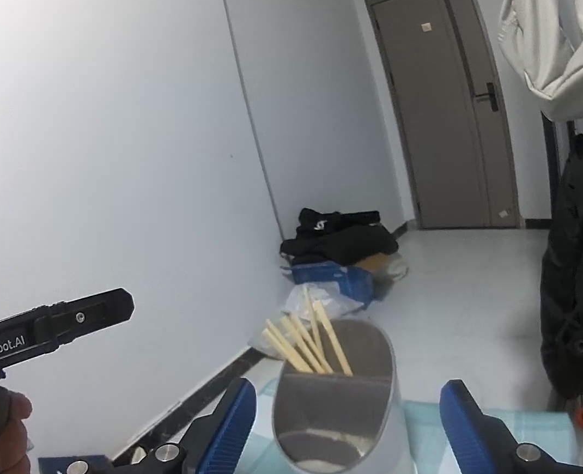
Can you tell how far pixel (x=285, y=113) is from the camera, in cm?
Approx. 167.1 centimetres
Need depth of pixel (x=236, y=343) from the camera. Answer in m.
Approx. 1.342 metres
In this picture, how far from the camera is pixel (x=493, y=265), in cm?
Approx. 164.8 centimetres
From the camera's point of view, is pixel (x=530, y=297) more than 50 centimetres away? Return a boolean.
True
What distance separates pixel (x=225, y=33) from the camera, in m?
Approx. 1.370 metres
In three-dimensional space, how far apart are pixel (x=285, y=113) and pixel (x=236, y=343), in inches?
Approx. 45.1 inches
